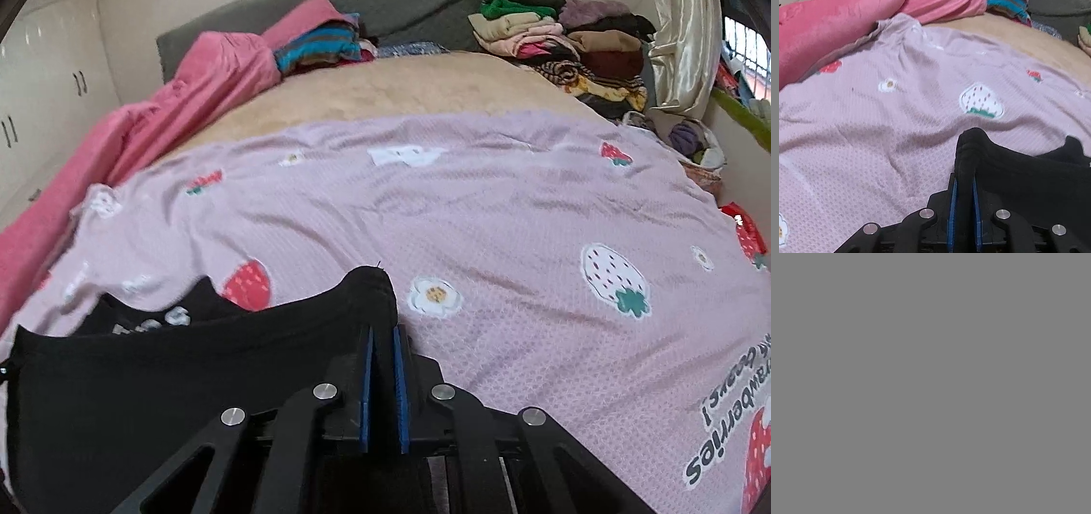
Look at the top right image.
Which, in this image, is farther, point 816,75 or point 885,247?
point 816,75

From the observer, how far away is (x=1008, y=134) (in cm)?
20.5

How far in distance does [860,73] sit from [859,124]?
0.16m

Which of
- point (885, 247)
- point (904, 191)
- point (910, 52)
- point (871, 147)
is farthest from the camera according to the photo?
point (910, 52)

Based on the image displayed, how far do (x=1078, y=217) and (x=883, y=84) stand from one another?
1.049ft

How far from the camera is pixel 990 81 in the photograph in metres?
0.27

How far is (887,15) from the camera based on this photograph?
0.42m

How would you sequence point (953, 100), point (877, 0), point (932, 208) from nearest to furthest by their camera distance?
point (932, 208) < point (953, 100) < point (877, 0)

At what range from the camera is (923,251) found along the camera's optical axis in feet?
0.20

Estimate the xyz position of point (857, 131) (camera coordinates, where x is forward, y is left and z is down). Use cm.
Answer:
(16.8, 7.7, 0.4)

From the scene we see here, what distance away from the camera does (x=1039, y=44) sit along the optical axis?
760 mm

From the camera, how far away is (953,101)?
0.747 ft

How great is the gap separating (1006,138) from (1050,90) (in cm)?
23.9

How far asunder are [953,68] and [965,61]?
0.170 feet

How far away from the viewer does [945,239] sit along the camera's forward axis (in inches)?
2.41

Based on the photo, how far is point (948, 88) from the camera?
0.806ft

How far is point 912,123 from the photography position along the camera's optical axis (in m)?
0.18

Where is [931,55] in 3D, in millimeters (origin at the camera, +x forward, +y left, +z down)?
(298, 9, -123)

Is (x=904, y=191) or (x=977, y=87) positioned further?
(x=977, y=87)

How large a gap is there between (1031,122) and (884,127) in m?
0.18

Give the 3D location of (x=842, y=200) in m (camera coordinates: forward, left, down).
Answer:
(0.132, 0.082, 0.061)

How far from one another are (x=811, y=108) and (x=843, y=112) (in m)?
0.05

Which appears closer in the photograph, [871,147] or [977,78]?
[871,147]
